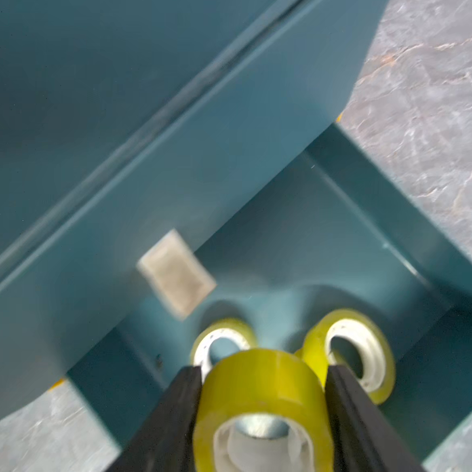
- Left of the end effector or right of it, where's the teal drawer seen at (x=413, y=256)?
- right
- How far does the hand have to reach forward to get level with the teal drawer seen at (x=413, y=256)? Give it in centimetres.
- 8.7 centimetres
